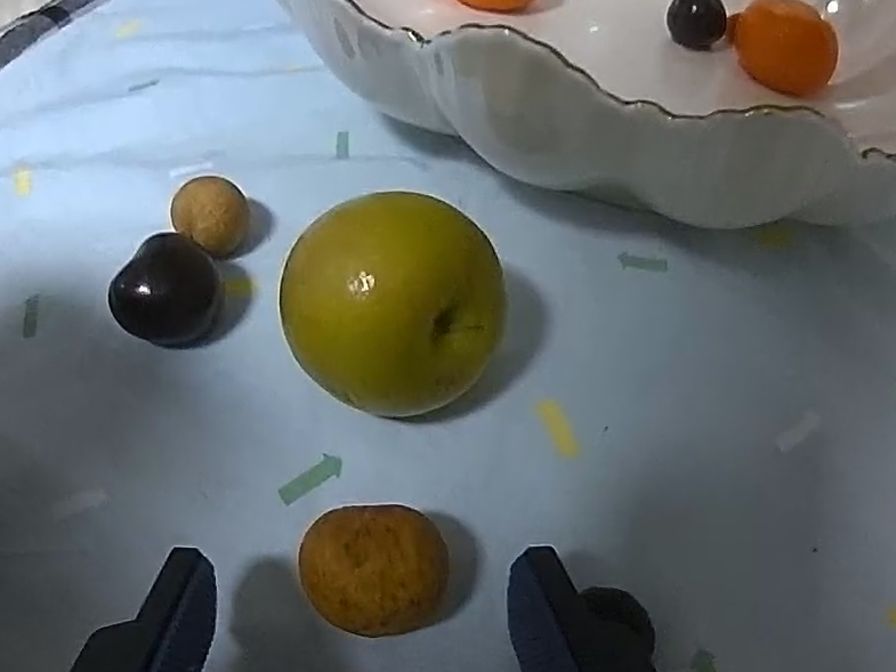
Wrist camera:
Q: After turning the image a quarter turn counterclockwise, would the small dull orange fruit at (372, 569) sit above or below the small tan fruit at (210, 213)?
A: above
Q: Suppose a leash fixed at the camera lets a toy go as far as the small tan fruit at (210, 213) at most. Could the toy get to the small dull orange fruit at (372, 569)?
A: yes
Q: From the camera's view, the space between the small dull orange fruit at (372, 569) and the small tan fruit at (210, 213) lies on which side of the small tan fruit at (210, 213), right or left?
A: right
